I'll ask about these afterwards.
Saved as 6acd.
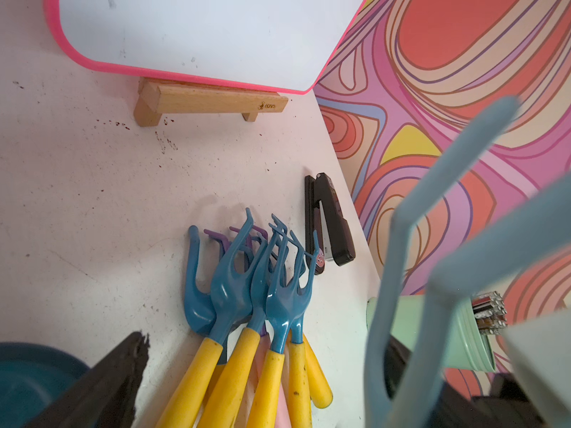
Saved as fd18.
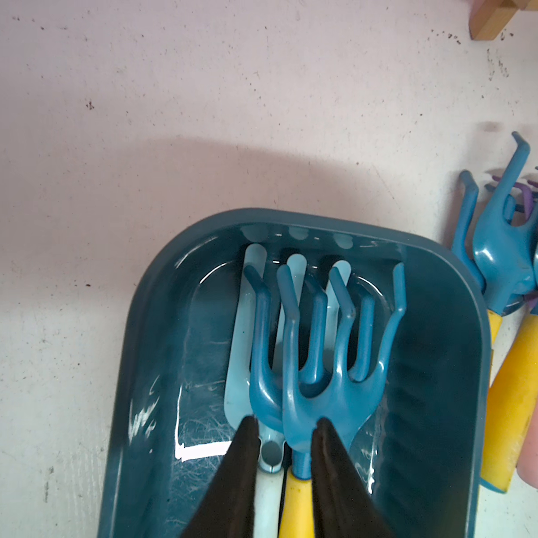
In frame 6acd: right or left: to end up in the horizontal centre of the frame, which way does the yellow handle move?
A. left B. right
B
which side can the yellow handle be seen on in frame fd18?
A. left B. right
B
